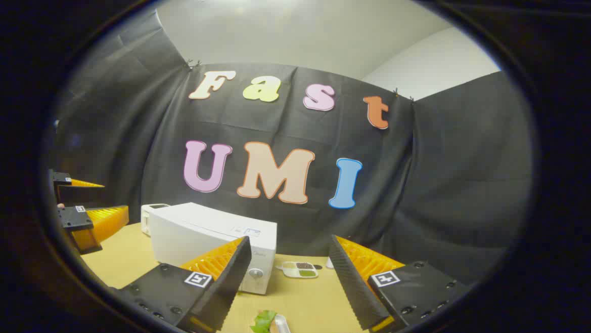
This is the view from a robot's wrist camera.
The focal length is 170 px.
### Depth-wise, how much farther is the divided dish at (299, 271) than the round knob at (255, 273) (metres)? Roughly is fine. Answer in JSON.
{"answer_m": 0.23}

### Camera-to-surface at (350, 123) range (metres)? Roughly is fine. Answer in JSON.
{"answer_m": 0.94}

### From where this photo was taken, how far away is the surface at (389, 65) (metres)? Roughly is fine. Answer in JSON.
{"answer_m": 1.52}

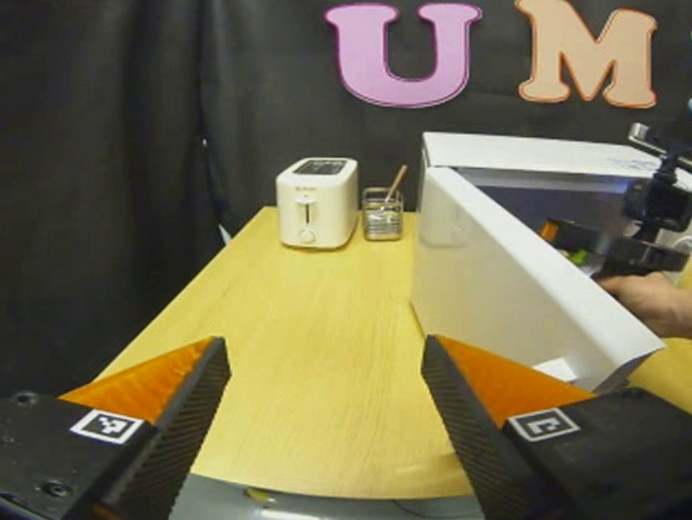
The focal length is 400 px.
### Depth-wise, how much farther is the surface at (426, 84) than the door at (512, 289) (metres)? Roughly is fine. Answer in JSON.
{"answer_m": 0.46}

### Camera-to-surface at (299, 402) range (metres)? Roughly is fine. Answer in JSON.
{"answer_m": 0.39}

### From where this photo was taken, how far away is the toaster at (316, 200) (metres)? Roughly is fine. Answer in JSON.
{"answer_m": 0.66}

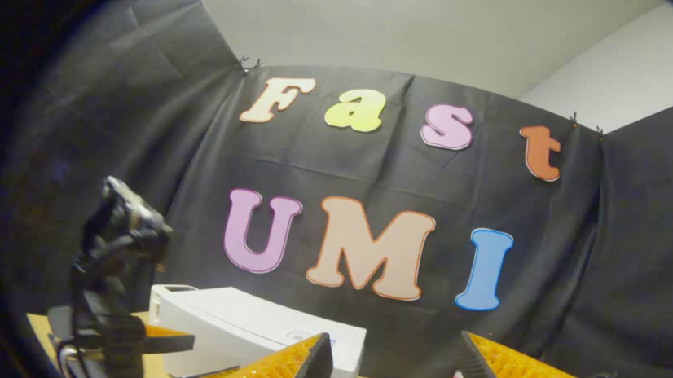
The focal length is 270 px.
### Camera-to-surface at (416, 311) range (metres)? Roughly is fine. Answer in JSON.
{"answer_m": 0.70}

### From where this photo was taken, how far away is the surface at (398, 131) (metres)? Roughly is fine. Answer in JSON.
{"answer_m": 0.97}

